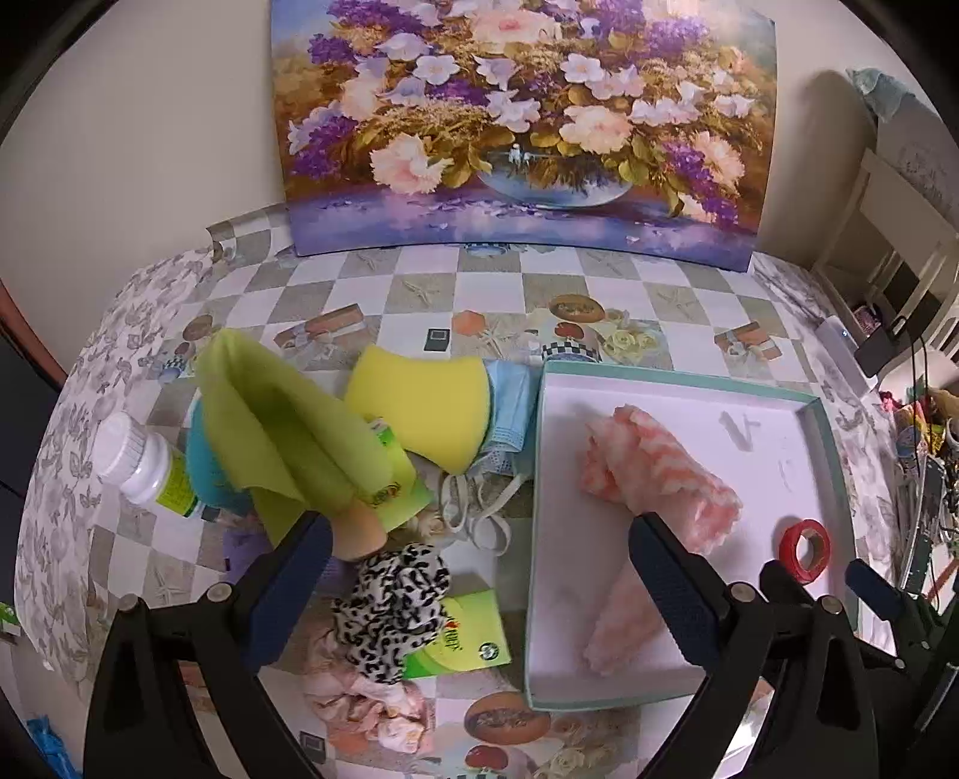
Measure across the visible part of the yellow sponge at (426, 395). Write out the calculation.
Real span ≈ 10.0 cm
Edges: (357, 361), (487, 426)
Span in pixels = √((487 − 357)² + (426 − 361)²) = 145 px
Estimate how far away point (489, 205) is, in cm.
35.3
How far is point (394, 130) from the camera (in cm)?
29.2
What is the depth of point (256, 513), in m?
0.194
